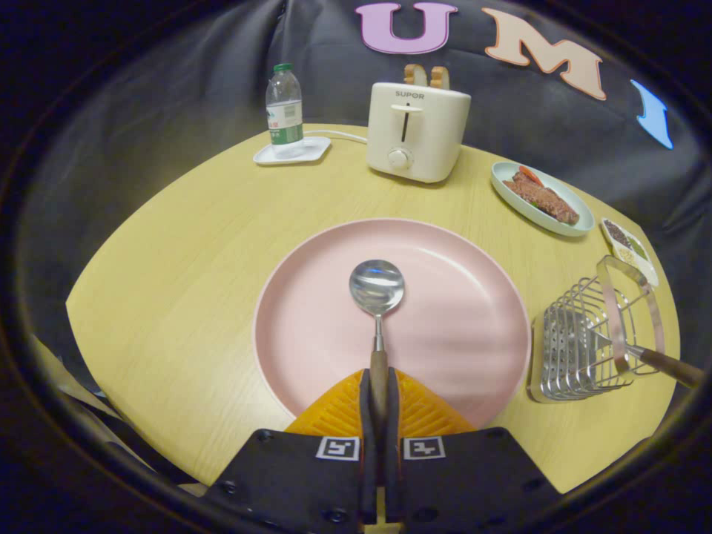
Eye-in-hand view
Camera distance of the pink plate at 466,311 in centimetres? -> 18.4 cm.
How far is the spoon at 377,296 from me, looking through this camera in centimetres? -> 19.0 cm.
i need the depth for the point at 208,356
I need it in centimetres. -> 17.0 cm.
camera to the point at 328,305 distance pls
I need it in centimetres. -> 19.3 cm.
For this image, is the camera closer to the point at 333,411 or not, when compared with the point at 320,261? -> Yes.
In this picture, how far from the camera is the point at 244,268 in centimetres? -> 22.9 cm.
Estimate depth: the point at 182,303. I need it in centimetres. -> 20.3 cm.
